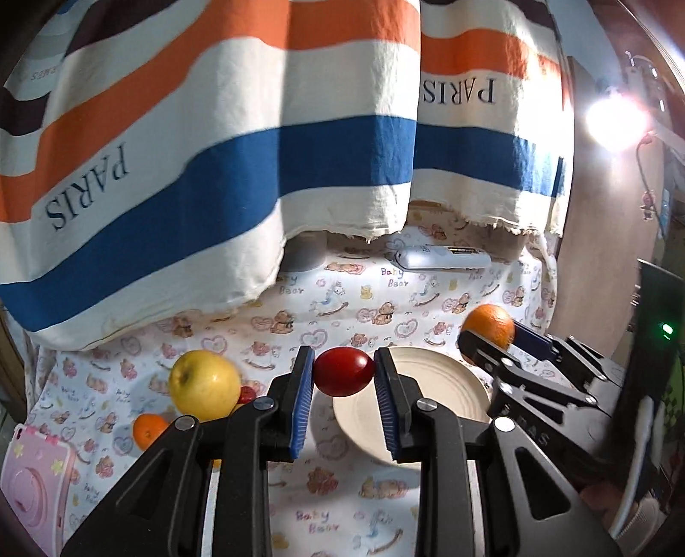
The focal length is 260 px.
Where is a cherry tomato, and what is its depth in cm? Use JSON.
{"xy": [343, 370], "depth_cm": 10.2}
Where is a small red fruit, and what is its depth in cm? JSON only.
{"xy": [248, 393], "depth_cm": 28.5}
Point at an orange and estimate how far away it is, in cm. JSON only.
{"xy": [486, 320], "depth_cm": 17.0}
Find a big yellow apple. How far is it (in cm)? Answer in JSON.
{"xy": [203, 381], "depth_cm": 22.6}
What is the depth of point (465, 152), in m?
0.262
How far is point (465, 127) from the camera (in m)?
0.250
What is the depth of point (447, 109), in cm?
26.9
